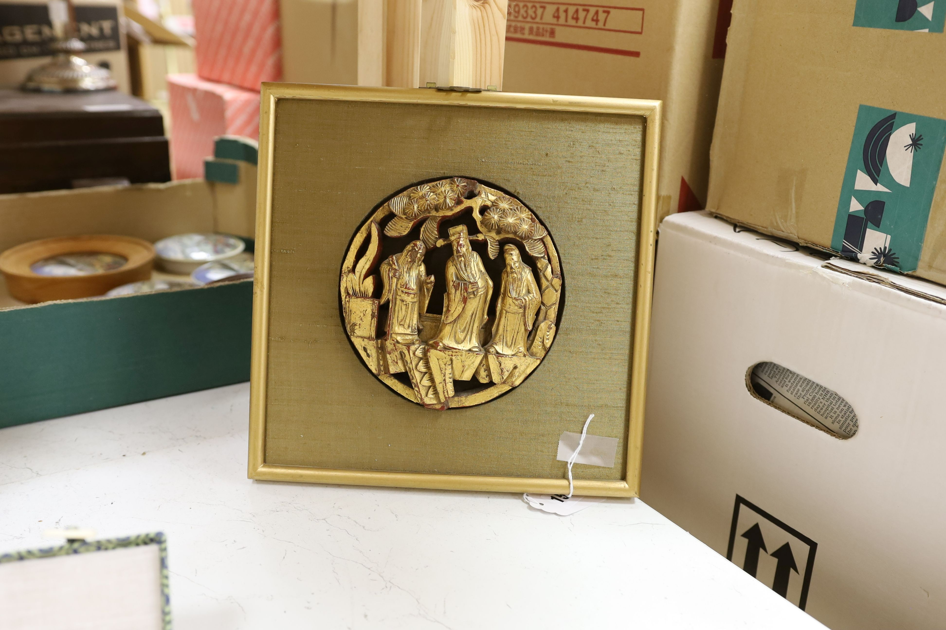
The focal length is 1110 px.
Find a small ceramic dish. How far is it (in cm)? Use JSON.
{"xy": [149, 287], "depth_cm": 98.0}
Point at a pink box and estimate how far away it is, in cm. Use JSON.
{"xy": [206, 119], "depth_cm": 127.9}
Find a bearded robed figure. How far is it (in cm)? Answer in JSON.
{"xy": [464, 297], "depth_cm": 74.7}
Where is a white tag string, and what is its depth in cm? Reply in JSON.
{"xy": [576, 454], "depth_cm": 77.3}
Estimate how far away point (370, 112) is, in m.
0.748
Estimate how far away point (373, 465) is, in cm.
77.8
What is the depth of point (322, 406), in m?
0.774
